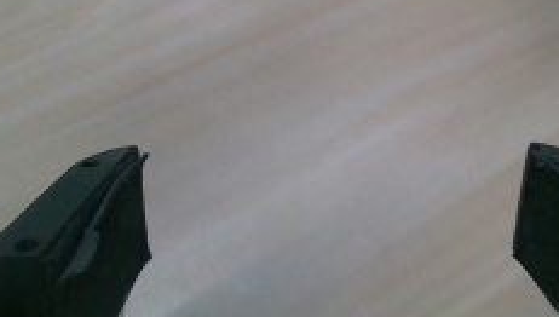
Estimate the camera's range to point (422, 262). (Unit: millimetres) No need to be exact. Digits only.
149

Estimate the camera's range to point (313, 32). (Unit: millimetres) No need to be exact. Digits only.
187

Estimate the camera's range to point (136, 85). (Unit: millimetres) No need to be exact. Digits only.
170

